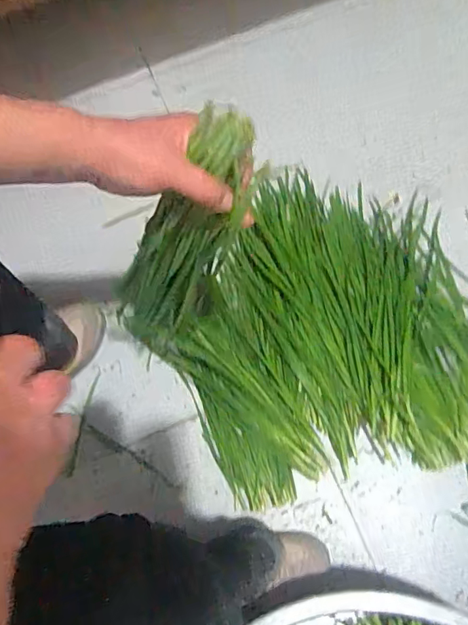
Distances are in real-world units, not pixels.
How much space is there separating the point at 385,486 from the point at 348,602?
19.9cm

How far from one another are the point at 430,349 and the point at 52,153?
1.798ft

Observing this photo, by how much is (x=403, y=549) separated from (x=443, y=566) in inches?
2.24

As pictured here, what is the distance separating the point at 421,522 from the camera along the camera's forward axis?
0.642m

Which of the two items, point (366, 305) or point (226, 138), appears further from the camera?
point (366, 305)

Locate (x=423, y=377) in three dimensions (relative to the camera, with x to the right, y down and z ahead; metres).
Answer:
(0.270, 0.096, 0.654)

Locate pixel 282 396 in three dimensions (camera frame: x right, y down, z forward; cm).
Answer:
(7.3, 12.5, 67.7)

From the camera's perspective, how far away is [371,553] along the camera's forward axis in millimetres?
646

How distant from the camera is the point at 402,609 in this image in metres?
0.480

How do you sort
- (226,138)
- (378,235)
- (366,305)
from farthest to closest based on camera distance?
(378,235)
(366,305)
(226,138)

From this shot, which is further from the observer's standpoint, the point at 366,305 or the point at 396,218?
the point at 396,218

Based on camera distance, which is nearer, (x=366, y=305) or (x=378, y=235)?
(x=366, y=305)

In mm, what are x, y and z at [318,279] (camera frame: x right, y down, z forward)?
(132, -43, 723)

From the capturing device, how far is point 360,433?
2.239ft

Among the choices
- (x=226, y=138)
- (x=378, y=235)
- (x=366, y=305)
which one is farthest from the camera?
(x=378, y=235)

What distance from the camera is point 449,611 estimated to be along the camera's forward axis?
0.478 meters

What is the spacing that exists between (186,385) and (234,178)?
0.411 m

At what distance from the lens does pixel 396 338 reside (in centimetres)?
68.0

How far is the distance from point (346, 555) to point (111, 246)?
60.5 centimetres

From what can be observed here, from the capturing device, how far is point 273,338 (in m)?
0.720

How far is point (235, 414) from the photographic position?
675mm

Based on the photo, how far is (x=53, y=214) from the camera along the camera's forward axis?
0.818 meters

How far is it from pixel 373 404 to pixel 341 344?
3.85 inches
